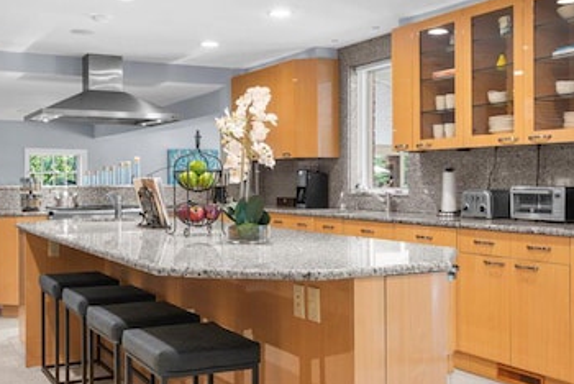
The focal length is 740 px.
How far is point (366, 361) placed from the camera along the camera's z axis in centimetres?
231

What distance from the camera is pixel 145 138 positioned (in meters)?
14.1

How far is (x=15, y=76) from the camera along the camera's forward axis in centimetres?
759

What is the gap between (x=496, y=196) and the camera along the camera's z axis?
4811mm

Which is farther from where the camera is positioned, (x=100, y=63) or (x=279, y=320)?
(x=100, y=63)

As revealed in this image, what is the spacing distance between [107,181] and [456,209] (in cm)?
858

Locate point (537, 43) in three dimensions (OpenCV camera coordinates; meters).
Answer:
(1.48, -0.88, 4.38)

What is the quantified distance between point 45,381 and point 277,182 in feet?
13.1

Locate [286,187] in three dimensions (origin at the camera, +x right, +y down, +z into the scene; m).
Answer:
(-0.01, -0.04, 7.77)

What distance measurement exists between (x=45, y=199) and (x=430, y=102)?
13.0ft

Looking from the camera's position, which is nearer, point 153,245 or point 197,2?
point 153,245

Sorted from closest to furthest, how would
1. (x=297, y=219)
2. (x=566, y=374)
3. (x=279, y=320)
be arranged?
1. (x=279, y=320)
2. (x=566, y=374)
3. (x=297, y=219)

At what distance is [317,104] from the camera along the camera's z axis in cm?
676

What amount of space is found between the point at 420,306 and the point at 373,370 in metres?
0.27

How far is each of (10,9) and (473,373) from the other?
401 centimetres

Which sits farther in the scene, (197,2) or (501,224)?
(197,2)

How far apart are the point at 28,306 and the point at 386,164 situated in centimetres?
325

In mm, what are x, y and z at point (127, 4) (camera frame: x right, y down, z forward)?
(-1127, -1324, 5236)

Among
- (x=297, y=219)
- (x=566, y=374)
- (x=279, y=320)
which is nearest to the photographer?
(x=279, y=320)

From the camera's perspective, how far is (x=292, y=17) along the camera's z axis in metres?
5.65

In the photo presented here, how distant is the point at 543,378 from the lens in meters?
3.98

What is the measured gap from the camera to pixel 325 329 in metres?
2.42

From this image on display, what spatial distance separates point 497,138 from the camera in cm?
466
